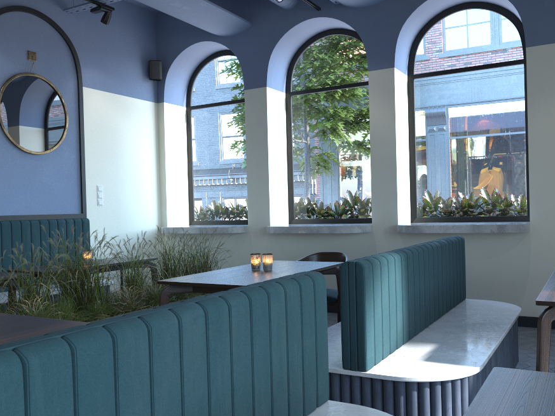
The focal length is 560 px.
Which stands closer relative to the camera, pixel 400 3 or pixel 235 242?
pixel 400 3

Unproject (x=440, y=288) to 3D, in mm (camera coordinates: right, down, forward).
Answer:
(1080, 530, 3720)

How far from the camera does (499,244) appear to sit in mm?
5536

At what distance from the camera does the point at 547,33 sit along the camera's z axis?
531 centimetres

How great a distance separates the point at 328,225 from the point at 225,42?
2.74 metres

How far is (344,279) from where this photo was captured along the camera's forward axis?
2574 mm

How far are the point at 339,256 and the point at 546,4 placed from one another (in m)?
3.07

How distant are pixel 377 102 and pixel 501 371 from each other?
4949 mm

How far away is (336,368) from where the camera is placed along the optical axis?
2.61 m

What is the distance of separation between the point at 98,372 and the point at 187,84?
7196mm

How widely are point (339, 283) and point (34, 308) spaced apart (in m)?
2.25

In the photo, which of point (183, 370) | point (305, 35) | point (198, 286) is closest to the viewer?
point (183, 370)

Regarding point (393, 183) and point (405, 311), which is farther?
point (393, 183)

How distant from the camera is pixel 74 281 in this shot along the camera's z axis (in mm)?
3728

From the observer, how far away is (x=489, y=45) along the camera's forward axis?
19.8 feet

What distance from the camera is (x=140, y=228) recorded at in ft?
24.0

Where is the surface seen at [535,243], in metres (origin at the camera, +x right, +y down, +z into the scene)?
(2.46, 0.34, 5.37)

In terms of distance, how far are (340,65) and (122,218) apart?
3295 mm

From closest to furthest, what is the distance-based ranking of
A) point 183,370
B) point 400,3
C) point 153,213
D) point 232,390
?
point 183,370 < point 232,390 < point 400,3 < point 153,213

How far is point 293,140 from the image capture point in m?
7.22

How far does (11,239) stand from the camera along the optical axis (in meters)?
5.63

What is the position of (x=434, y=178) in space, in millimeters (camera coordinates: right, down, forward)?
(1764, -335, 6336)

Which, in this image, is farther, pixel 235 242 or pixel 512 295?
pixel 235 242
